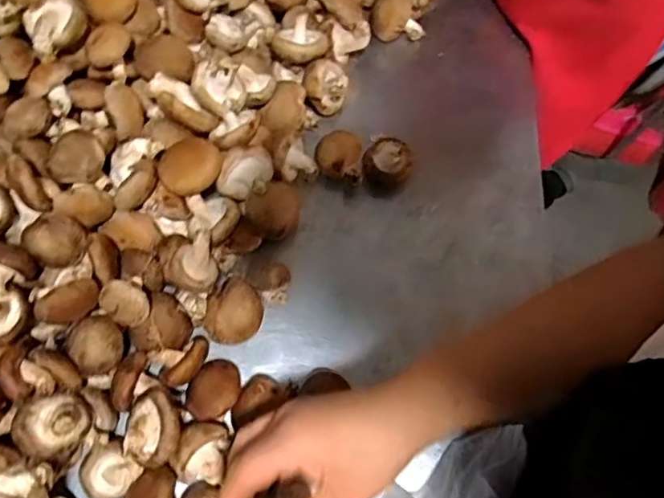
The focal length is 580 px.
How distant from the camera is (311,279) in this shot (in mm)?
518

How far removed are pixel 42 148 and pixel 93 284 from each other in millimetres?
125

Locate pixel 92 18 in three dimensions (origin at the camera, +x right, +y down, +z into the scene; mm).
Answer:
(-211, -203, 493)

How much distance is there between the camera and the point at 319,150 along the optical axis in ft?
1.80

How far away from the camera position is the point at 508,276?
1.795 ft

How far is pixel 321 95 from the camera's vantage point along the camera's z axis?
0.55 m

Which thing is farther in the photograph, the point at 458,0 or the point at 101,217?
the point at 458,0

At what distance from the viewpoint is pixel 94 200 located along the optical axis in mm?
443

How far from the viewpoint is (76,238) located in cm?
43.0

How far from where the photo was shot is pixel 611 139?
1.46 m

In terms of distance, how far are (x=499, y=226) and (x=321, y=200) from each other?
172 mm

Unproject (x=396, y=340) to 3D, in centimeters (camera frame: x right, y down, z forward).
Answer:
(5.5, 8.0, 50.8)

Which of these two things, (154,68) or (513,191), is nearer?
(154,68)

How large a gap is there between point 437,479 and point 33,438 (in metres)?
0.30

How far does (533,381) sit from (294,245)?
24.8 cm

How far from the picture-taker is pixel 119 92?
476mm

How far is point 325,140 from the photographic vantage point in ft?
1.79

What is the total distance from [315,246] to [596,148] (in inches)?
46.59

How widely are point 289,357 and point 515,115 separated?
34.8 centimetres

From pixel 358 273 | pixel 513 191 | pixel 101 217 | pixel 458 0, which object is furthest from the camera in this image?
pixel 458 0

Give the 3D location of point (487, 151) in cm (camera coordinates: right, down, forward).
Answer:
(15.6, -9.8, 59.7)

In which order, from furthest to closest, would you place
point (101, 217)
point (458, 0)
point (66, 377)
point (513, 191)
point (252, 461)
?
point (458, 0) → point (513, 191) → point (101, 217) → point (66, 377) → point (252, 461)

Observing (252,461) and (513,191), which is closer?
(252,461)
